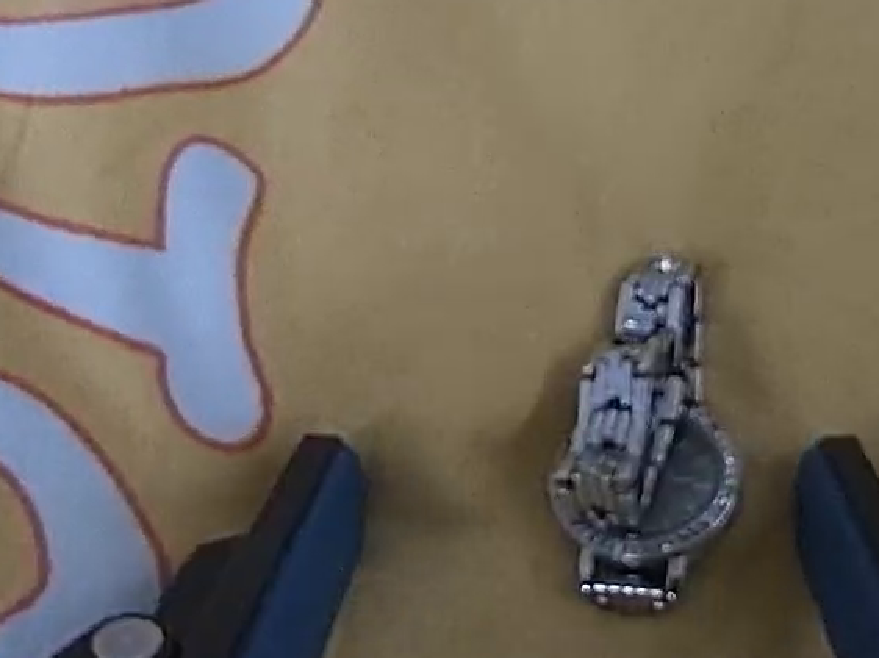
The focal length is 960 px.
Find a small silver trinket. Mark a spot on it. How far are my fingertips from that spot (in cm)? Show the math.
Where the fingertips would meet: at (581, 456), depth ≈ 13.1 cm
Small silver trinket: at (643, 489), depth ≈ 10.4 cm
Ahead = object depth − fingertip depth = 10.4 − 13.1 = -2.7 cm
Right of the fingertips ≈ 0.7 cm
Down from the fingertips ≈ -0.3 cm
Distance = √(ahead² + right² + down²) = √((-2.7)² + 0.7² + (-0.3)²) = 2.8 cm
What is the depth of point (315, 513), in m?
0.092
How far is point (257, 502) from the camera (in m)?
0.102
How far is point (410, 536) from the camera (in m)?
0.102
